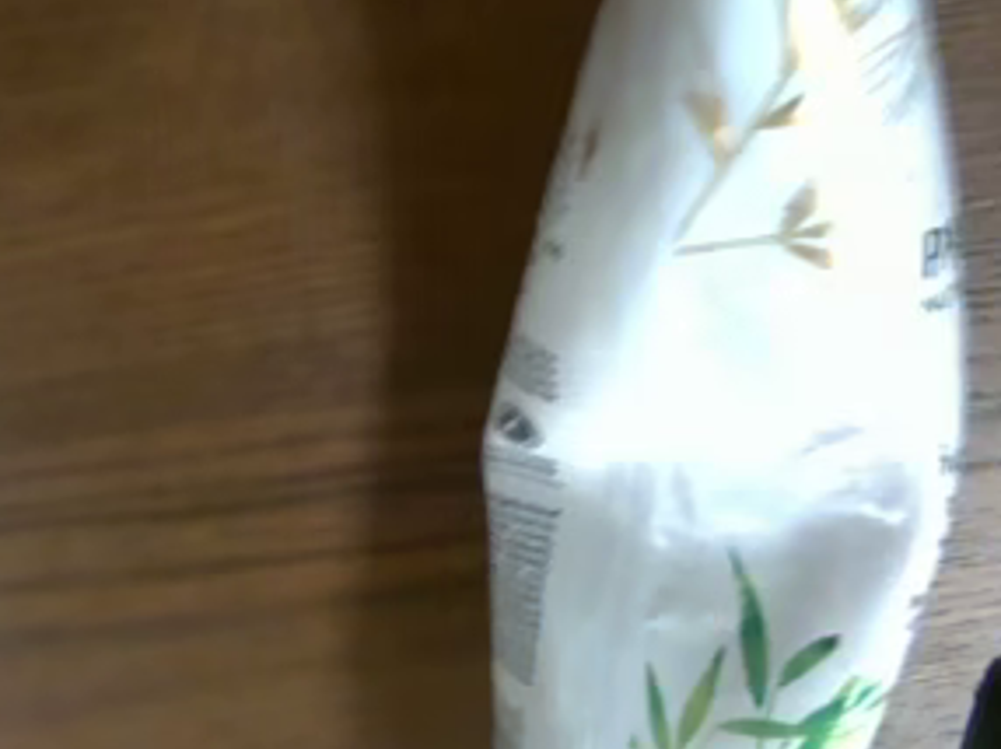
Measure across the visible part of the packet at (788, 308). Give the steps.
True span ≈ 5.4 cm
Edge pixels: (519, 308), (960, 308)
Apparent span = 960 − 519 = 441 px
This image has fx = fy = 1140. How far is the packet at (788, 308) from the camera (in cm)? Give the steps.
Distance from the camera = focal length × true span / apparent span = 1140 × 5.4 / 441 = 14.0 cm
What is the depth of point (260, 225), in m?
0.178
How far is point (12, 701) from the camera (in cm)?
20.1
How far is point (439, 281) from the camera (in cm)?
18.3
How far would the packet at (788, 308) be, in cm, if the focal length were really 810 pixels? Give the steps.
Distance from the camera = focal length × true span / apparent span = 810 × 5.4 / 441 = 9.9 cm
